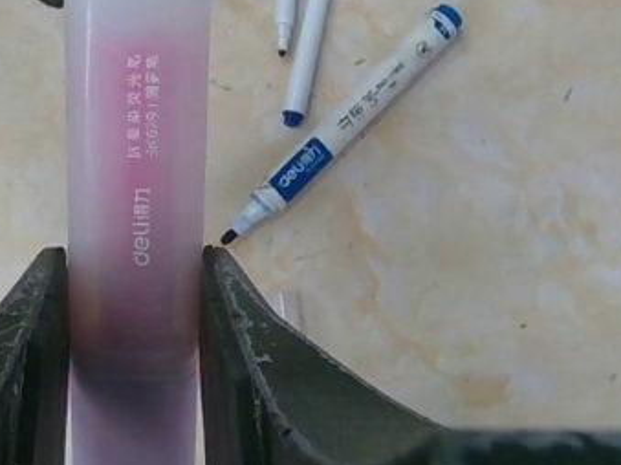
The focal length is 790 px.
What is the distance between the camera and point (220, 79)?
35.9 centimetres

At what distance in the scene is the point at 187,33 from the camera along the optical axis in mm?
120

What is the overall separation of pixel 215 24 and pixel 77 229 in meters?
0.256

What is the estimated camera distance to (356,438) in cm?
7.3

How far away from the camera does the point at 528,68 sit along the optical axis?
1.152 ft

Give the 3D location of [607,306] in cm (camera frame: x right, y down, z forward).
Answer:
(11.1, 2.7, 33.1)

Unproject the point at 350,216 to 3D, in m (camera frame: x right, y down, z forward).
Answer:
(0.015, -0.007, 0.343)

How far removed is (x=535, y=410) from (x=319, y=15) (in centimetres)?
18.4

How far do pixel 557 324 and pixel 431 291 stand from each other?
0.048m

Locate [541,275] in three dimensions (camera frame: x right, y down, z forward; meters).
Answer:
(0.088, 0.016, 0.335)

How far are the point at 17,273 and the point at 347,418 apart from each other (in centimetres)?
30.0

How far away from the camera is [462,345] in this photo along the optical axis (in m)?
0.331

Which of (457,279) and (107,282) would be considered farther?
(457,279)

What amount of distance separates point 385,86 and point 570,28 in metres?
0.083

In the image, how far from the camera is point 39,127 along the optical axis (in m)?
0.360

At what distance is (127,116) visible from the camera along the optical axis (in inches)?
4.77

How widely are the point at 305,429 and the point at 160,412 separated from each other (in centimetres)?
7.2

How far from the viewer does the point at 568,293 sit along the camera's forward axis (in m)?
0.333

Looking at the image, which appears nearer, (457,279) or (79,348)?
(79,348)

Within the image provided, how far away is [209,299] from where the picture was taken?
12.3cm

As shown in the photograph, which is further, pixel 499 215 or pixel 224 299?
pixel 499 215

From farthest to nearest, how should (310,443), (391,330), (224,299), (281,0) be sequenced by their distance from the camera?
1. (281,0)
2. (391,330)
3. (224,299)
4. (310,443)

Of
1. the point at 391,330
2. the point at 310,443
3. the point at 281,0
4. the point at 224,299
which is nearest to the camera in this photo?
the point at 310,443
